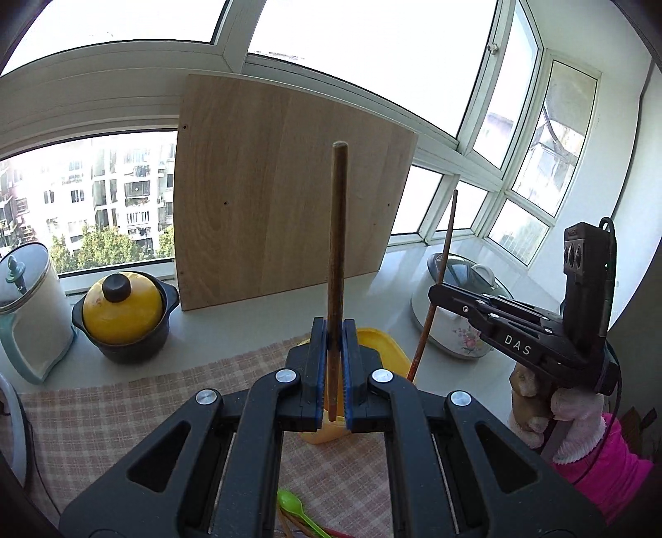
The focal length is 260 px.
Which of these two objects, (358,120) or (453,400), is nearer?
(453,400)

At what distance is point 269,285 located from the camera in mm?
529

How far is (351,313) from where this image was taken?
1.869ft

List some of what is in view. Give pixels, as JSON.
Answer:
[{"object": "pale fuzzy glove", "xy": [577, 418]}, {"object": "bright pink sleeve", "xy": [612, 464]}]

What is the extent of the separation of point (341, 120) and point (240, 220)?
26.5cm

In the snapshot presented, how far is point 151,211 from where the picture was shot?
0.402 metres

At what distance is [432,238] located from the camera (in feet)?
3.713

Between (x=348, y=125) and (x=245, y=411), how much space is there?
498mm

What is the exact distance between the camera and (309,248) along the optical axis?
21.61 inches

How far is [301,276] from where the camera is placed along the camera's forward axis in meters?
0.576

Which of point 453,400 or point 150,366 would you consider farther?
point 150,366

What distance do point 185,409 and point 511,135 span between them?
1.771 metres

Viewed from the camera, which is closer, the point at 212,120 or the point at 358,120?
the point at 212,120

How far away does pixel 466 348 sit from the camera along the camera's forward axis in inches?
19.11

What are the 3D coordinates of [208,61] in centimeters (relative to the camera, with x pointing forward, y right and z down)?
(25.8, -18.5, -30.4)

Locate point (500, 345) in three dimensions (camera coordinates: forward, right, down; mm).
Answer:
(136, 111, 53)

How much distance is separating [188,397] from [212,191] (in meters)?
0.318

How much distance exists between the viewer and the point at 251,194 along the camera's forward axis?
40.4cm
